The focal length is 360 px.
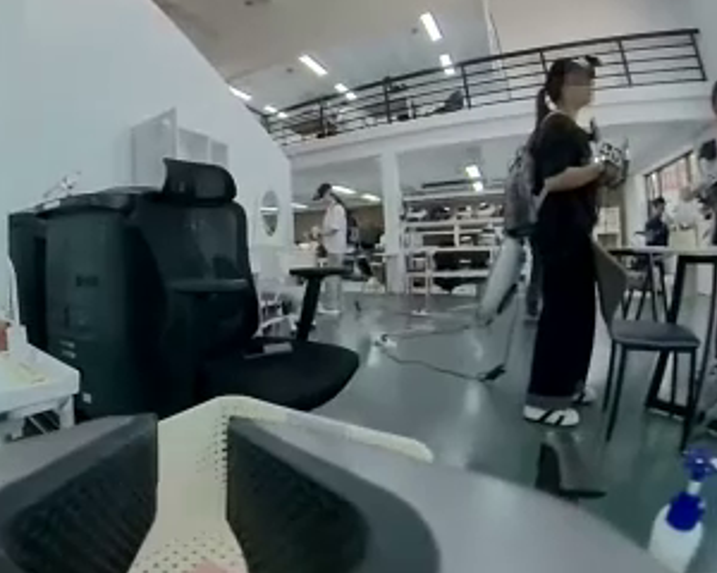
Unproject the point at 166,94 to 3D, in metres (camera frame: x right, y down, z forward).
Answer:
(-1.588, -1.745, 2.600)

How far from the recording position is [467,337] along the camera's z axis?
132.18 inches

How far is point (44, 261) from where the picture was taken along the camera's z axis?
3.801 ft

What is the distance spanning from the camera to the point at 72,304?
1.033 m

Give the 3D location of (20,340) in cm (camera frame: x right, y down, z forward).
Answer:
(-90.8, 18.7, 70.0)

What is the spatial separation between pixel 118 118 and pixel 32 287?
1.719 m

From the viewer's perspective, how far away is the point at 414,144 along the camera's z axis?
18.699 feet

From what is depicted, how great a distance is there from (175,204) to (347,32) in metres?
6.463

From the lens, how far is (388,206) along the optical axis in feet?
19.830

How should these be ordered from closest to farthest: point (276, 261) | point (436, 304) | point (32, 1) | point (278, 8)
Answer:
1. point (32, 1)
2. point (276, 261)
3. point (436, 304)
4. point (278, 8)

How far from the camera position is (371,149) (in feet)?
19.344

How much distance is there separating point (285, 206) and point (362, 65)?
4158 millimetres

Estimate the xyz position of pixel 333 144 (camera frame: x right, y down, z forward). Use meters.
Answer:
(-0.321, -2.407, 6.024)

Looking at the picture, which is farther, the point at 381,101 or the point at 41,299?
the point at 381,101

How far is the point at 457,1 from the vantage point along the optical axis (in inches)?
211.67

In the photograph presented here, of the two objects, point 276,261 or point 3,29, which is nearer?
point 3,29

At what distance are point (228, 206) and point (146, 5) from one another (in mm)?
2750

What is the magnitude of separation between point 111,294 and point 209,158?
2.298 metres

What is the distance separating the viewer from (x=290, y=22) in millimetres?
5982

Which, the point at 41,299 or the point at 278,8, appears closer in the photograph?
the point at 41,299

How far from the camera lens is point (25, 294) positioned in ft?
3.700

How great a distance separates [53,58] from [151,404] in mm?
2376

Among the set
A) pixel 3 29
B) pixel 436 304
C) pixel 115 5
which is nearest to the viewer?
pixel 3 29
